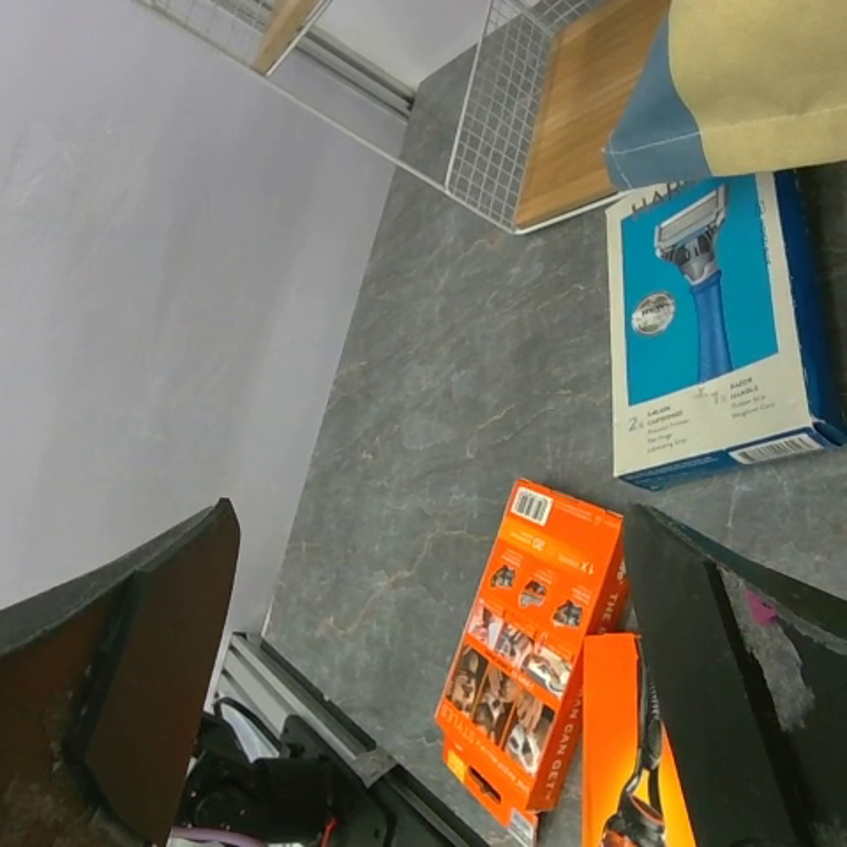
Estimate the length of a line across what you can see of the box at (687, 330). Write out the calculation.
Physical span ≈ 11.5 cm
Edge pixels: (611, 346), (820, 304)
Span in the image = sqrt((820 - 611)^2 + (346 - 304)^2) = 213 px
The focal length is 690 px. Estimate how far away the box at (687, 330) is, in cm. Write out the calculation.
Depth = focal length * physical span / span in the image = 690 * 11.5 / 213 = 37.3 cm
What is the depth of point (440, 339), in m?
0.65
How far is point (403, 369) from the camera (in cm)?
68.6
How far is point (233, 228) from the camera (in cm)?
81.3
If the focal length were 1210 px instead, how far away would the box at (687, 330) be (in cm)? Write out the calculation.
Depth = focal length * physical span / span in the image = 1210 * 11.5 / 213 = 65.3 cm
